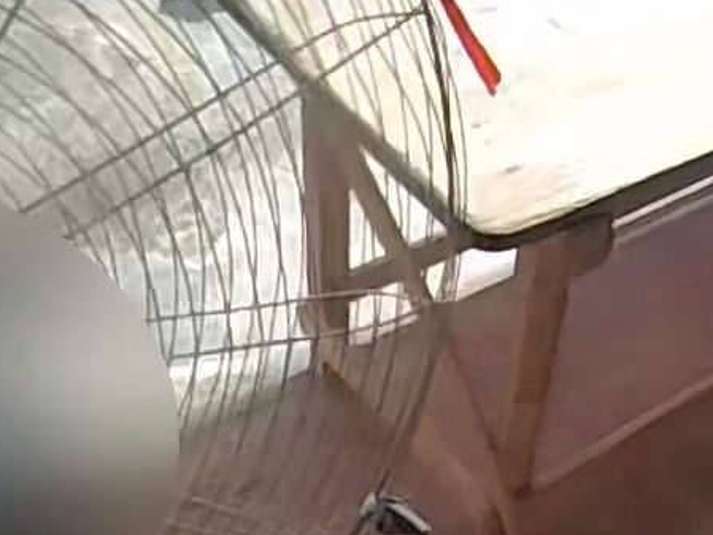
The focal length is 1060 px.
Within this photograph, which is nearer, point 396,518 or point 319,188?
point 396,518

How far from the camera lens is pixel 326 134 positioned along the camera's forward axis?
154.9 cm

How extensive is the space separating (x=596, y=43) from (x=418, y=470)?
68.7 cm

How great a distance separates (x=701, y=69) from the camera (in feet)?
3.497

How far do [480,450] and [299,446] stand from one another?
262 millimetres

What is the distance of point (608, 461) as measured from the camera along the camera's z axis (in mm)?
1570

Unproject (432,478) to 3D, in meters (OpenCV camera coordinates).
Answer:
(0.110, 0.305, 1.512)

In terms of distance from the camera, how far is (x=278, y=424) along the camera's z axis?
152.6 cm

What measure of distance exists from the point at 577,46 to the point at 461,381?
530 mm

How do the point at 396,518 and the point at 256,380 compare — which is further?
the point at 256,380

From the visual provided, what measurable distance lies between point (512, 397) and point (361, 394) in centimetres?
27.5

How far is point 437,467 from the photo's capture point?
1507mm

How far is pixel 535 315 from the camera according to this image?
125.0 cm

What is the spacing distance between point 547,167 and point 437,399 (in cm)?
61.3

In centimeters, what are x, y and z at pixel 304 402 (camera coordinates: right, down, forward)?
(-7.2, 19.1, 150.9)

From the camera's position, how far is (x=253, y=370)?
148.3 centimetres

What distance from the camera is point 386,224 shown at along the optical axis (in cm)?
145.5

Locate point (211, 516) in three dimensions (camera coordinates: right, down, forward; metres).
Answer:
(-0.203, 0.357, 1.536)

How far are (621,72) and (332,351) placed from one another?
0.616 metres

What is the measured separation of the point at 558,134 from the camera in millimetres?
981
